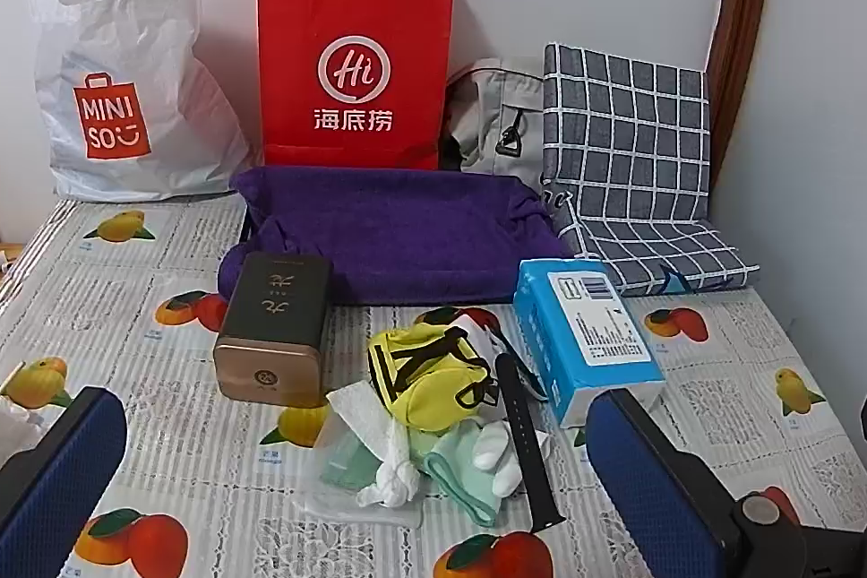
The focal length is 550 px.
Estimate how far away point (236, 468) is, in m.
0.368
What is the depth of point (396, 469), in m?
0.346
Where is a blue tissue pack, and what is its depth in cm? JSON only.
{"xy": [588, 347], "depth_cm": 40.9}
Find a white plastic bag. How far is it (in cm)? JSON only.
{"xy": [140, 120], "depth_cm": 56.2}
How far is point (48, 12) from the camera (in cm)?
49.8
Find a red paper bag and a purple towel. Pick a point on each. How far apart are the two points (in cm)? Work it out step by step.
Red paper bag: pixel (354, 43), depth: about 61.3 cm
Purple towel: pixel (403, 237), depth: about 61.9 cm
Offset in the image plane: about 23.3 cm
Depth offset = 61.9 - 61.3 = 0.6 cm
Distance = sqrt(offset in the image plane^2 + depth offset^2) = sqrt(23.3^2 + 0.6^2) = 23.3 cm
